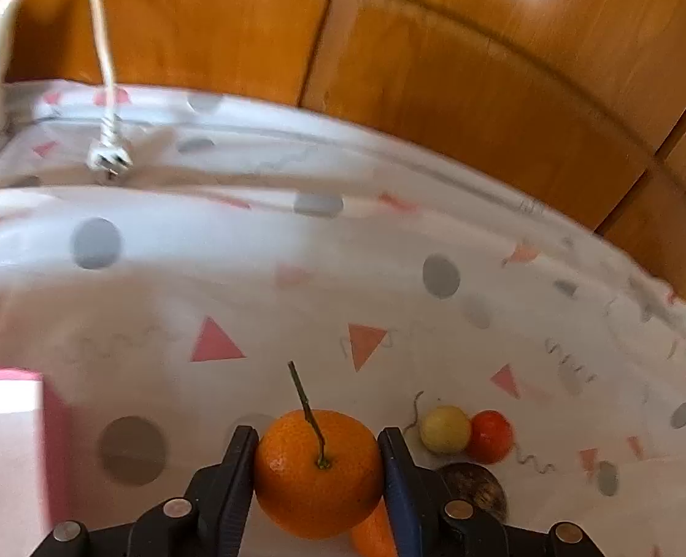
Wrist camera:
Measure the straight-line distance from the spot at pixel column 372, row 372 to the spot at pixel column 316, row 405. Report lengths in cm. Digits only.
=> 4.0
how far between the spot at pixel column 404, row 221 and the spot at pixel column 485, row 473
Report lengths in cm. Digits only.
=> 16.4
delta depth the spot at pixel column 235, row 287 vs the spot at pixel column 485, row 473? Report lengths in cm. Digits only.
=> 4.0
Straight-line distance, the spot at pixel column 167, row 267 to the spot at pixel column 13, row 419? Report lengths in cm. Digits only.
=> 11.4
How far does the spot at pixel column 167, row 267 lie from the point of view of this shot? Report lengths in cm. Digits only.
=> 18.9
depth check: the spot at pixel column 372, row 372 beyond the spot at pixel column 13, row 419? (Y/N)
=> Y
